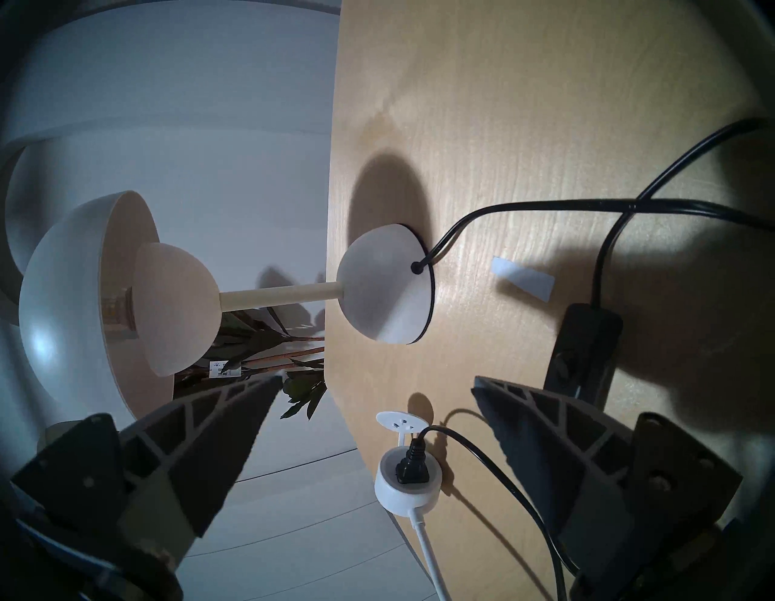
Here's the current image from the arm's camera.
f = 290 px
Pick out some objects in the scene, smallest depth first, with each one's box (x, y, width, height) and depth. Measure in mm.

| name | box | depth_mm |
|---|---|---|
| black power plug | [543, 304, 80, 106] | 119 |
| white table lamp | [19, 191, 415, 226] | 135 |
| white paper piece | [491, 257, 64, 45] | 159 |
| black power plug | [396, 437, 34, 47] | 236 |
| white paper piece | [209, 360, 33, 18] | 1175 |
| green potted plant | [174, 307, 153, 112] | 1270 |

